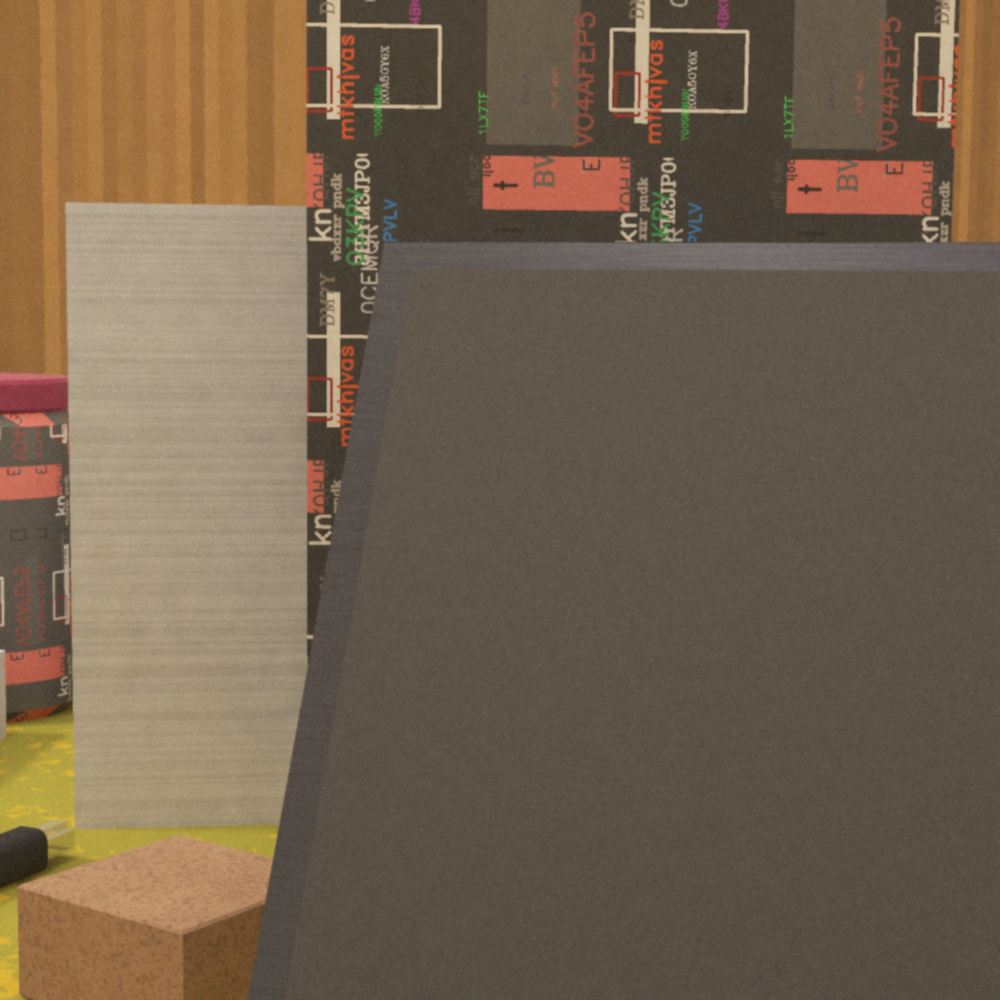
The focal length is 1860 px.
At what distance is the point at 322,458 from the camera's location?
0.58 meters

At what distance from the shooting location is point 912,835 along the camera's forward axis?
1.305 feet

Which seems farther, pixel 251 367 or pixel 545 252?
pixel 251 367

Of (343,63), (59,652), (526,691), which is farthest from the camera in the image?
(59,652)

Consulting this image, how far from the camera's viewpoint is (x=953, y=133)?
0.58 meters

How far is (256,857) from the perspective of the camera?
1.724 ft

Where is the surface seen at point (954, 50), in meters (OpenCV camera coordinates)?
(0.140, -0.139, 0.576)

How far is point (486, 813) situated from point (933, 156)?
0.28m

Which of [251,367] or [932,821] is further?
[251,367]

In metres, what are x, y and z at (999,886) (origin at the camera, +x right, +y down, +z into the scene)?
(0.105, 0.081, 0.390)

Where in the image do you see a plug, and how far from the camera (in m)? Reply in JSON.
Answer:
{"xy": [32, 849], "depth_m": 0.603}

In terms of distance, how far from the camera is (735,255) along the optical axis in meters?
0.46

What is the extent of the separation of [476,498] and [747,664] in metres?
0.08

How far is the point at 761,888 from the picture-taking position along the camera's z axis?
0.40m

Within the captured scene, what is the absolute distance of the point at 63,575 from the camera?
831 millimetres

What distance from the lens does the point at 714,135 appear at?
22.65 inches

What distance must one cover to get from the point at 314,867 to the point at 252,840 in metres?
0.23

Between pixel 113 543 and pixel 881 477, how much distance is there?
0.32 meters
